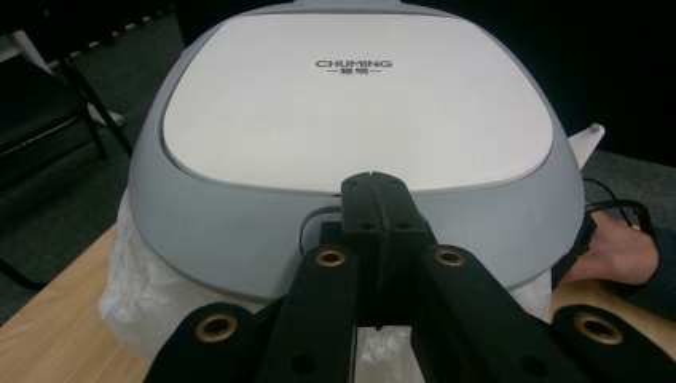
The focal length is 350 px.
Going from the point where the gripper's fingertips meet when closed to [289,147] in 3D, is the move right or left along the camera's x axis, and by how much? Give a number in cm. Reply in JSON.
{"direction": "left", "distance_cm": 2.8}

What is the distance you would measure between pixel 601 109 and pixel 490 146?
1.224 meters

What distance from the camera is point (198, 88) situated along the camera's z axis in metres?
0.155

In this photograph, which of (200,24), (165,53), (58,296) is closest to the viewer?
(58,296)

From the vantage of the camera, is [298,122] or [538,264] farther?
[298,122]

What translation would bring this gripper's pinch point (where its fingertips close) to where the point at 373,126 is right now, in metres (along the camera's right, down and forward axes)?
(0.004, -0.032, 0.015)

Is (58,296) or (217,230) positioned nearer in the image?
(217,230)

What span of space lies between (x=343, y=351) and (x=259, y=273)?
4.8 centimetres

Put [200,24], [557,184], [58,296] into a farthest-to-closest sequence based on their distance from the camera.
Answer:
[200,24] → [58,296] → [557,184]

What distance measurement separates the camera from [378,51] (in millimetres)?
176

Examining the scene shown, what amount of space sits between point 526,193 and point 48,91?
3.700 feet

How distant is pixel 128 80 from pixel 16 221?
2.684ft

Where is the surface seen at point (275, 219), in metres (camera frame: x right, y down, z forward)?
(-0.020, 0.009, 0.111)

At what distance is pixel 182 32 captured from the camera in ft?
4.317

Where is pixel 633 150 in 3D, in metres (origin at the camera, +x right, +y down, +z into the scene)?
(0.954, -0.133, 1.108)

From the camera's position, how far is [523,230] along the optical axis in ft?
0.376

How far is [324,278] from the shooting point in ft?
0.217

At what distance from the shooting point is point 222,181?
121 mm

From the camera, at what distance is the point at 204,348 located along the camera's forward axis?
52 millimetres

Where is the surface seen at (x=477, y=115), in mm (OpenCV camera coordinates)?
(56, -30, 138)

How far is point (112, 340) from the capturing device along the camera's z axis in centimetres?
32.4

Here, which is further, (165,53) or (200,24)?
(165,53)

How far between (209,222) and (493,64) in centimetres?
15.3

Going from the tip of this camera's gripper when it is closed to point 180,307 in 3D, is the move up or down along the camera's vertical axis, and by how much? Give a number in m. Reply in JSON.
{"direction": "down", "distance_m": 0.030}

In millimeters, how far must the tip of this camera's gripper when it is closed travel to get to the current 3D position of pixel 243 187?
44

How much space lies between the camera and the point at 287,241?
100mm

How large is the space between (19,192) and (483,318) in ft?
5.250
